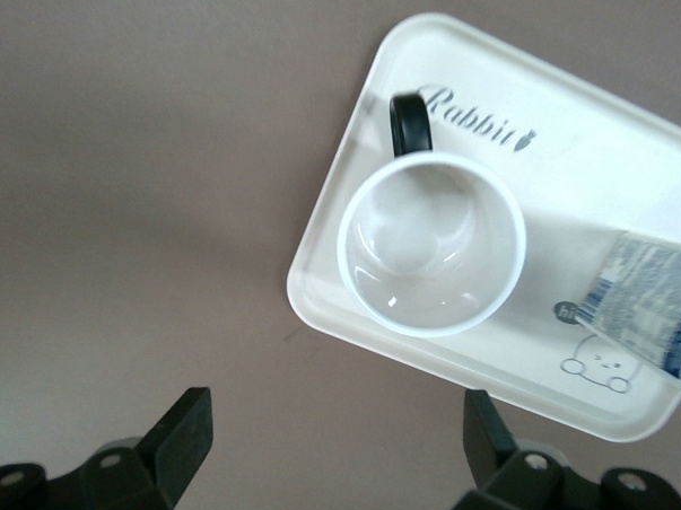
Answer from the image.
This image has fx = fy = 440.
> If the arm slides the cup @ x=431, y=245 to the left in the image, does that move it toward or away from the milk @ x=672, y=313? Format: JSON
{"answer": "away from"}
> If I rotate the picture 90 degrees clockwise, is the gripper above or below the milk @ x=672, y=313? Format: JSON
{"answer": "above"}
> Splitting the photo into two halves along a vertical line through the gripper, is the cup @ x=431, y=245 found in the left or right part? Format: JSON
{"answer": "right"}
